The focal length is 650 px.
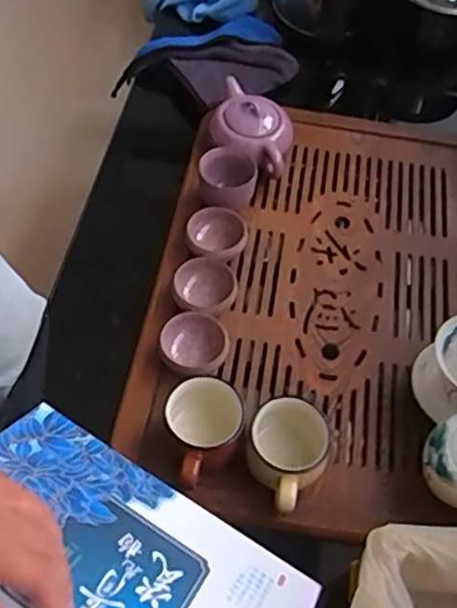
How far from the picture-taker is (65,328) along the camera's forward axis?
0.683m

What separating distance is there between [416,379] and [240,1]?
2.062 ft

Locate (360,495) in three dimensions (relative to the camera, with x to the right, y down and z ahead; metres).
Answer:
(0.119, 0.173, 0.577)

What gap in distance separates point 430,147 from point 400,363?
33.8cm

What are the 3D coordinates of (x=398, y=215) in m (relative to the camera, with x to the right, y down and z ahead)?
(0.206, -0.107, 0.778)

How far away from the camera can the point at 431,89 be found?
3.190 feet

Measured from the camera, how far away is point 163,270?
69.6cm

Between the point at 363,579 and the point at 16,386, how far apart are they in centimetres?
37.3

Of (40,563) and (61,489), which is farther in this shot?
(61,489)

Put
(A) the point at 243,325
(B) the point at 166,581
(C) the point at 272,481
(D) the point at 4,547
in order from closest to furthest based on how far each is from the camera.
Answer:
(D) the point at 4,547
(B) the point at 166,581
(C) the point at 272,481
(A) the point at 243,325

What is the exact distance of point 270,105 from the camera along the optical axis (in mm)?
783

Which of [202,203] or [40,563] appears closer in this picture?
[40,563]

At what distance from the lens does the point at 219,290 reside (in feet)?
2.219

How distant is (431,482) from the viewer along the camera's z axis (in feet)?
1.817

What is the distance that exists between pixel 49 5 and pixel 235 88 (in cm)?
165.8

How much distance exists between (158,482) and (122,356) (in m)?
0.202

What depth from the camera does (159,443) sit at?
0.610m

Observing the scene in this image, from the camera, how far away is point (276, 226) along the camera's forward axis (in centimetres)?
75.5

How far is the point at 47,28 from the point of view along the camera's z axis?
2.190 metres

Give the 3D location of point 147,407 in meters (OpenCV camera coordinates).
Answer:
(-0.078, 0.099, 0.625)

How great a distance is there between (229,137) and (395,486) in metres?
0.431

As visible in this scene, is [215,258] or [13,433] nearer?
[13,433]

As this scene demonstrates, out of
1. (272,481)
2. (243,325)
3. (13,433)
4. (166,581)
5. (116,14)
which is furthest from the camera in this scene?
(116,14)
